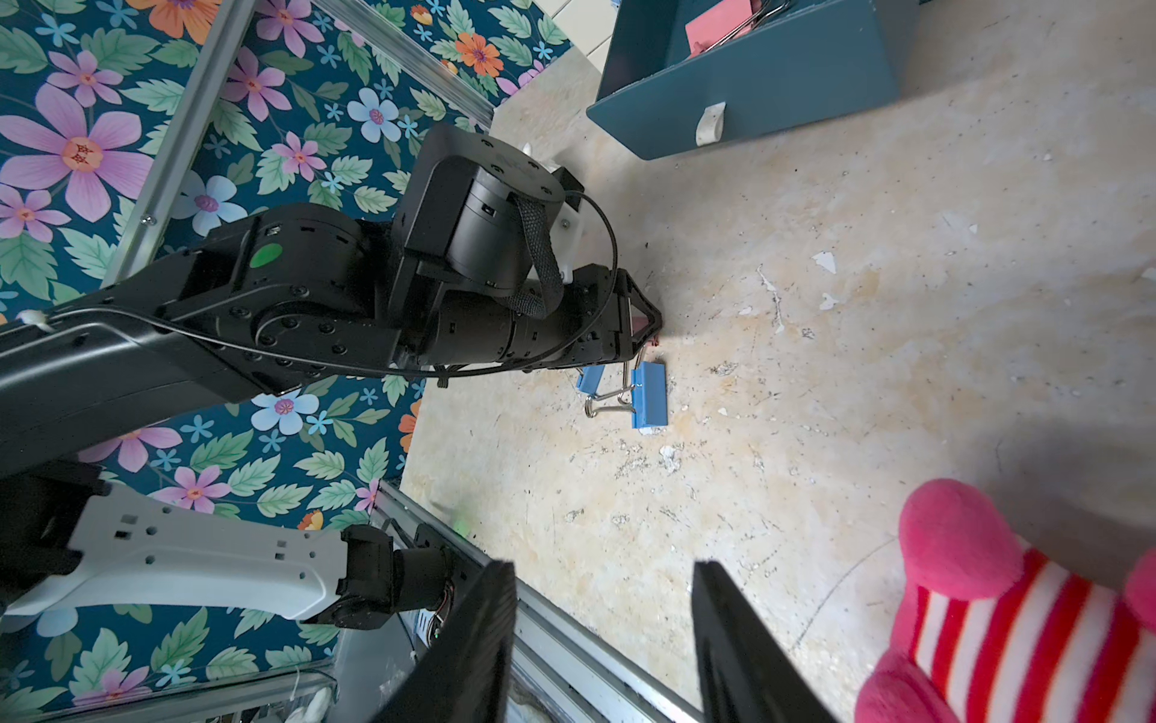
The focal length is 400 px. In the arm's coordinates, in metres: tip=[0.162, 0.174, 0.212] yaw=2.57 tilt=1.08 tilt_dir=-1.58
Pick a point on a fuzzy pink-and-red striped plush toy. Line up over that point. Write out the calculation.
Fuzzy pink-and-red striped plush toy: pixel (1000, 625)
Going straight down, the gripper lands at: (852, 552)
Offset right in the picture ≈ 0.060 m
Offset up in the picture ≈ -0.019 m
Picture right, in the arm's axes = (cos(yaw), sin(yaw)) = (cos(2.57), sin(2.57)) = (-0.841, 0.541)
Picture up, in the arm's axes = (-sin(yaw), cos(yaw)) = (-0.541, -0.841)
Move = offset right · picture right + offset up · picture up = 0.060 · (-0.841, 0.541) + (-0.019) · (-0.541, -0.841) = (-0.040, 0.048) m
Target = tip + move = (0.162, 0.174) + (-0.040, 0.048) = (0.122, 0.222) m
Length of the move = √((-0.040)² + 0.048²) = 0.062 m
Lined up already (within 0.02 m)? 0.062 ≥ 0.02, so no
